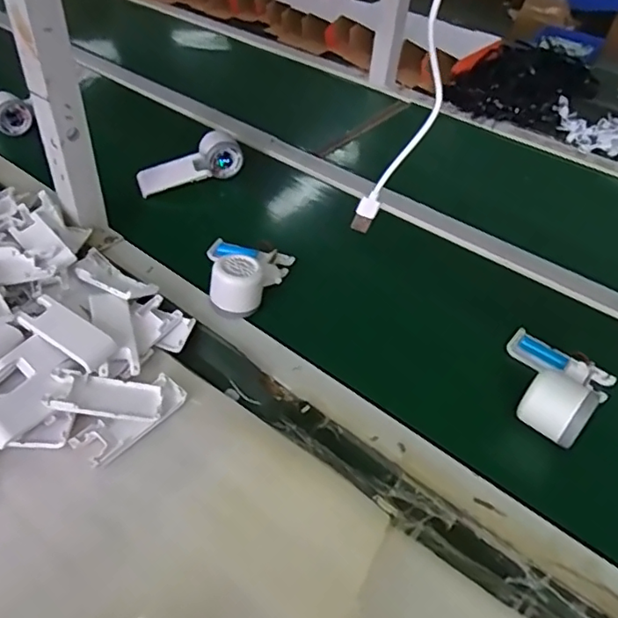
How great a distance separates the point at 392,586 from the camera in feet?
1.443

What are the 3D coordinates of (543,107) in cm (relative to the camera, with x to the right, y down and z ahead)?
(44.4, -38.2, 106.3)

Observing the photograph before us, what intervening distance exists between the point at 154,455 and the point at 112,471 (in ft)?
0.119

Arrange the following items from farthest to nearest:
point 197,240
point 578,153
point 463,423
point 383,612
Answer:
point 578,153 → point 197,240 → point 463,423 → point 383,612

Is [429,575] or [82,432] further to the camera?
[82,432]

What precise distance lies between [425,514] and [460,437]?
0.344ft

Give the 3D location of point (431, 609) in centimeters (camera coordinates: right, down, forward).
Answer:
(8.9, 22.0, 43.3)

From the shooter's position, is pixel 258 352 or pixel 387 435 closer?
pixel 387 435

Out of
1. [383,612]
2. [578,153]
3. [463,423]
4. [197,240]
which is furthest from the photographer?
[578,153]

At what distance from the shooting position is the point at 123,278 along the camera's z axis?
24.40 inches

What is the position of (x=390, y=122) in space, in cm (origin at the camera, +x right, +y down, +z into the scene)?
(16.2, -37.0, 110.1)

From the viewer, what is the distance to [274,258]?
0.700 metres

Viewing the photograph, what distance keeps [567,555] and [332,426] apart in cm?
21.4

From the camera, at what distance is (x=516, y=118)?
3.398 ft

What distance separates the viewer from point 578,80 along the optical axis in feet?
3.866

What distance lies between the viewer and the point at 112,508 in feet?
1.551

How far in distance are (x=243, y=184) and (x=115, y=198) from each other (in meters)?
0.207

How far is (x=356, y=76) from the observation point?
1.203 metres

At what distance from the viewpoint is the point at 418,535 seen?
0.474 metres

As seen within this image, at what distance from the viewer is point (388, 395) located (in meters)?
0.596

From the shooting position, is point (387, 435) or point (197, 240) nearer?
point (387, 435)

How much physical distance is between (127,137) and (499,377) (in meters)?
0.552

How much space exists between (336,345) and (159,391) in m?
0.198
